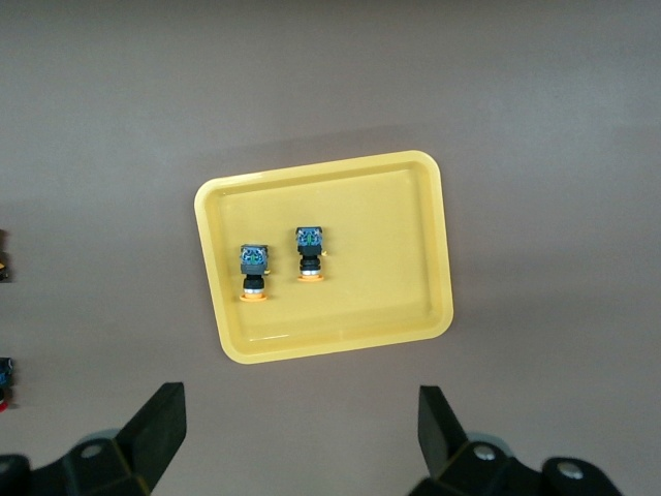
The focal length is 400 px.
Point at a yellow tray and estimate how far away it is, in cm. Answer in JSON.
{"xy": [384, 291], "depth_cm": 58.9}
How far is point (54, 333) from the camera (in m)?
0.590
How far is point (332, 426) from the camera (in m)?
0.619
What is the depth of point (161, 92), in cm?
54.1
